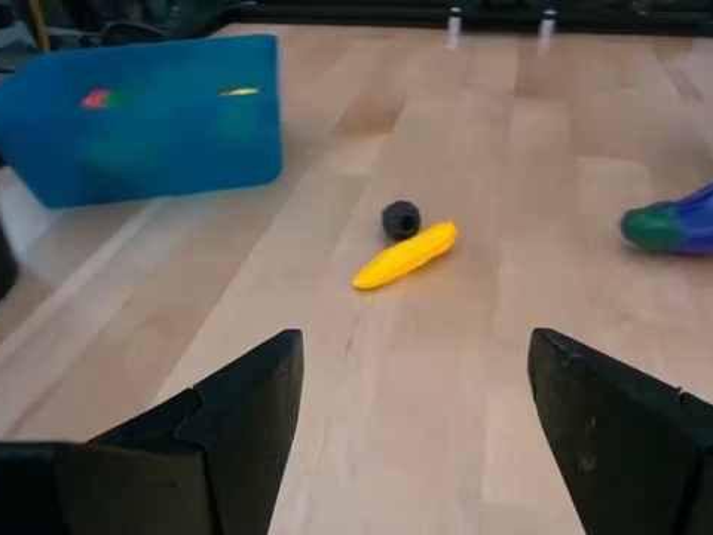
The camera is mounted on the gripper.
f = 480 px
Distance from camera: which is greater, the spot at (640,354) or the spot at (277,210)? The spot at (277,210)
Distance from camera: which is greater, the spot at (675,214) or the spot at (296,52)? The spot at (296,52)
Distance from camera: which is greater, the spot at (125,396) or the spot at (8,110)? The spot at (8,110)
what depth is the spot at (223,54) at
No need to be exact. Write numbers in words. Thirty-eight centimetres
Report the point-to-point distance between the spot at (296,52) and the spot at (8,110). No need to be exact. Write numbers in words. Thirty-two centimetres
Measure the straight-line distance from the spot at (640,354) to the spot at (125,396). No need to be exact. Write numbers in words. Twenty-three centimetres
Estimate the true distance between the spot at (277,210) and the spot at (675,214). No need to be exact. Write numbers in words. Twenty-two centimetres
